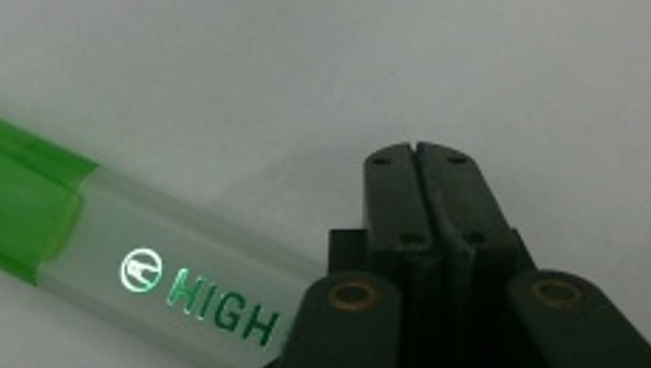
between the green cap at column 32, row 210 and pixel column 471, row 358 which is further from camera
The green cap at column 32, row 210.
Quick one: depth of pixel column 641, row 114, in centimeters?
12.1 cm.
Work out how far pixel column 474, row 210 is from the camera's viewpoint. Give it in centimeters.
8.3 cm.
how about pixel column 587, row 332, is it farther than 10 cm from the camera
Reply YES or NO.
NO.
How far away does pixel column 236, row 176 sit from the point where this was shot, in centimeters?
12.6 cm.
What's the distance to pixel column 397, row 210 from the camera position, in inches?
3.3 in.
